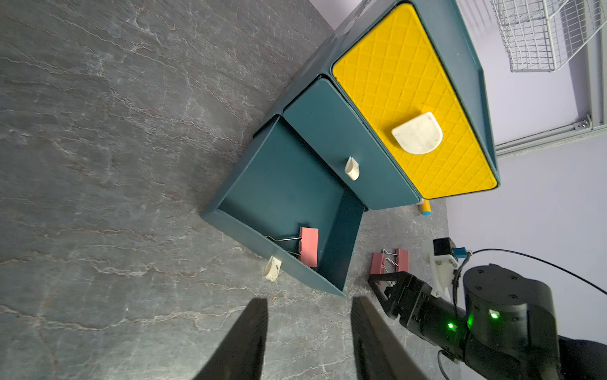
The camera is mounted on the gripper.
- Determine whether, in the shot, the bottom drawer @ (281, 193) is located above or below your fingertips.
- above
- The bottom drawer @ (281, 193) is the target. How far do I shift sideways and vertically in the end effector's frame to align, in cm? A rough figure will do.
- 4 centimeters left, 6 centimeters down
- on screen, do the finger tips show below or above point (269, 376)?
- above
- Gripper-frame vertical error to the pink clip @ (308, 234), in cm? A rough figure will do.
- 11 centimeters down
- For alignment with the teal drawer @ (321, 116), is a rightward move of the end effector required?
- yes
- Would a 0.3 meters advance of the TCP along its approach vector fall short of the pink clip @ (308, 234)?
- no
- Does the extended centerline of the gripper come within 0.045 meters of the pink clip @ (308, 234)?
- no
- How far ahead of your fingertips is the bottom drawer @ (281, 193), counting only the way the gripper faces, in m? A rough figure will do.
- 0.21 meters
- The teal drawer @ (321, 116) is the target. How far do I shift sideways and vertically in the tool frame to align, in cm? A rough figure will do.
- 2 centimeters right, 5 centimeters up
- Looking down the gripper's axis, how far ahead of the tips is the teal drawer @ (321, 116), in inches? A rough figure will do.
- 6 inches
